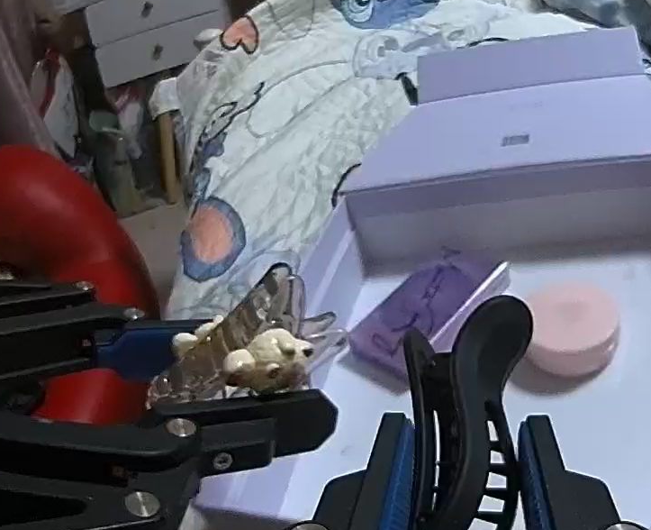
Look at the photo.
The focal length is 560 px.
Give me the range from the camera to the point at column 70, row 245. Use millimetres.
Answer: 833
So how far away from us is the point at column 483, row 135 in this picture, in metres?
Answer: 0.364
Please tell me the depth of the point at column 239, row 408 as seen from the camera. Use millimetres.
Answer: 136
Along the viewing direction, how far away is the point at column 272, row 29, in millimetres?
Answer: 719
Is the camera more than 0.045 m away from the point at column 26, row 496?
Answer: Yes.
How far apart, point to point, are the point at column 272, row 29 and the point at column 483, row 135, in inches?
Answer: 18.3
